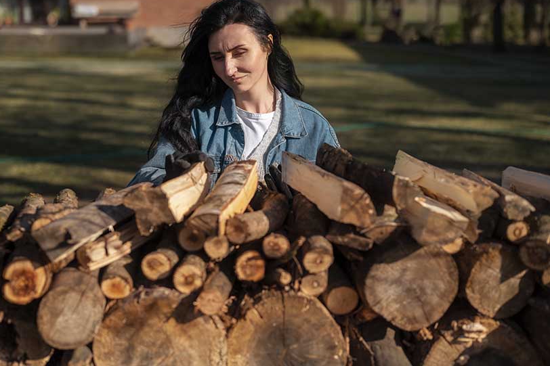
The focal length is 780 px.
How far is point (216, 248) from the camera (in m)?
2.711
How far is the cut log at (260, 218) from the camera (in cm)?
279.1
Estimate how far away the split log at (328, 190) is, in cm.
275.2
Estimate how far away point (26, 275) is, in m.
2.695
